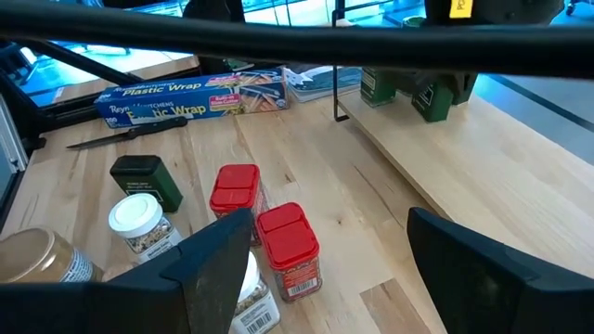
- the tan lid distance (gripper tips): 294 millimetres
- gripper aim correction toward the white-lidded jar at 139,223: left 159 millimetres and down 85 millimetres
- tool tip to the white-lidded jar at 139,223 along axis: 140 millimetres
